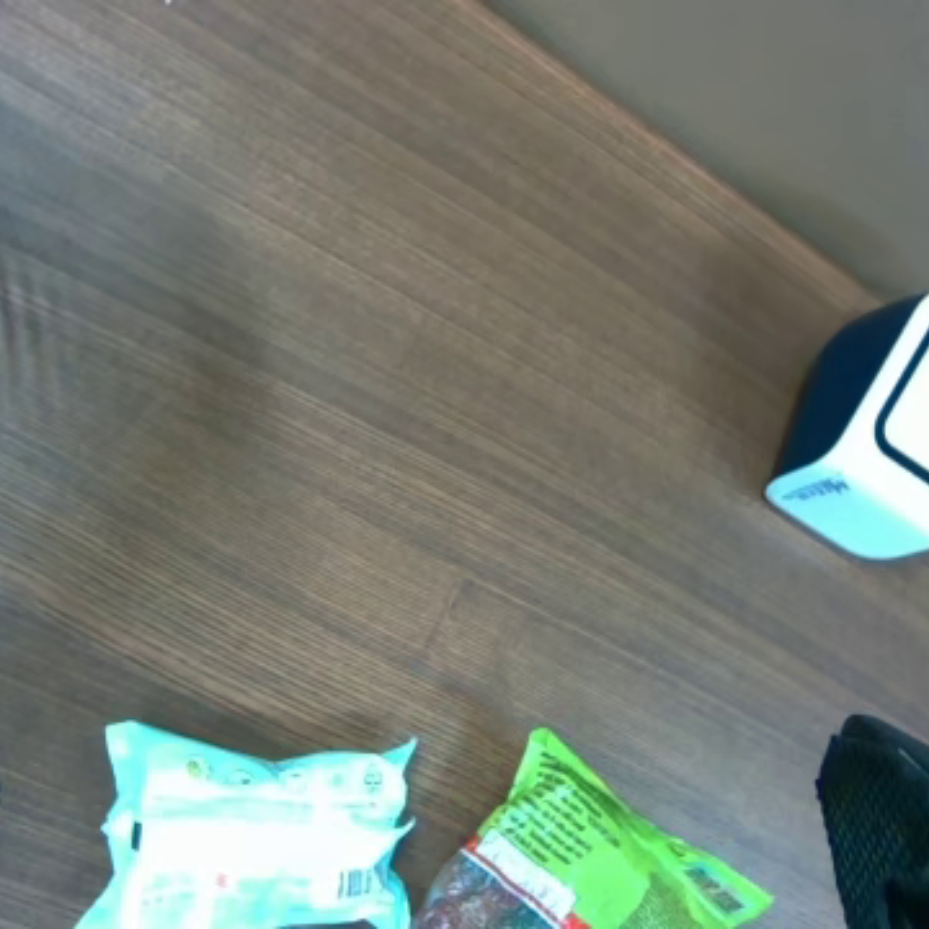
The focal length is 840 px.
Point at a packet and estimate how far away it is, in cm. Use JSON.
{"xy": [251, 839], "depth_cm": 31.2}
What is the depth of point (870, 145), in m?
0.430
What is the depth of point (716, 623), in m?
0.433
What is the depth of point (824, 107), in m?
0.423
